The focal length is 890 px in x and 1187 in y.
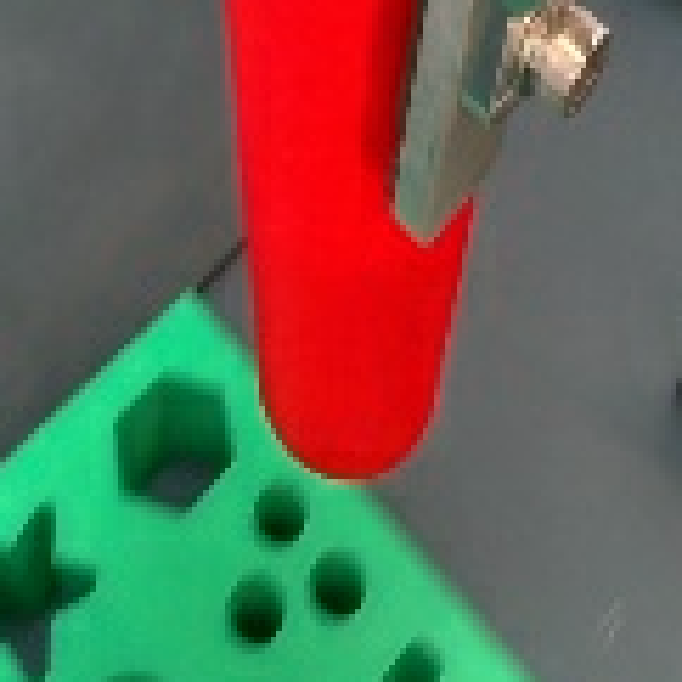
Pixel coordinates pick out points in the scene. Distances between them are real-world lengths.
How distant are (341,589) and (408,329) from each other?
0.604ft

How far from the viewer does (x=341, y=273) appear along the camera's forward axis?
0.595 ft

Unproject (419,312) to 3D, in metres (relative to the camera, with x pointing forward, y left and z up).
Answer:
(0.197, -0.017, 0.005)

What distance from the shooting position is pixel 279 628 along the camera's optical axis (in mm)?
356

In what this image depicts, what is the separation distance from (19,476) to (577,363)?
10.72 inches

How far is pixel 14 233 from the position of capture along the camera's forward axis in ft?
1.341

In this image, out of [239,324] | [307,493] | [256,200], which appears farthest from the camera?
[239,324]

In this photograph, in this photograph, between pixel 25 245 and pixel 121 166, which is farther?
pixel 121 166

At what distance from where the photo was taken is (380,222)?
17.2cm

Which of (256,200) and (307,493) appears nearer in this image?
(256,200)

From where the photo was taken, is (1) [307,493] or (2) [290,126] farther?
(1) [307,493]

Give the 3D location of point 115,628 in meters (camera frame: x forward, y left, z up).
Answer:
(0.333, 0.085, -0.081)

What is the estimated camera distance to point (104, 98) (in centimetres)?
43.4

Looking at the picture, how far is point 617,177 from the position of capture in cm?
52.1

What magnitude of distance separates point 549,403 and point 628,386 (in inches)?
1.60

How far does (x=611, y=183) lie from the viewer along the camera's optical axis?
519 mm

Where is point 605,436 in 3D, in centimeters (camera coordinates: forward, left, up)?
(44.0, -12.5, -3.3)

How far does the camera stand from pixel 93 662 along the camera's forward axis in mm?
327

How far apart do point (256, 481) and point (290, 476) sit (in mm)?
14

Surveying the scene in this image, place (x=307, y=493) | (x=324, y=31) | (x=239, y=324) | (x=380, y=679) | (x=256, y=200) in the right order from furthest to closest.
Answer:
1. (x=239, y=324)
2. (x=307, y=493)
3. (x=380, y=679)
4. (x=256, y=200)
5. (x=324, y=31)

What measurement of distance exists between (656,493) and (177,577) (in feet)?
0.734

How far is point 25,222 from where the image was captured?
0.412 metres

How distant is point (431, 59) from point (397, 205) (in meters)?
0.025
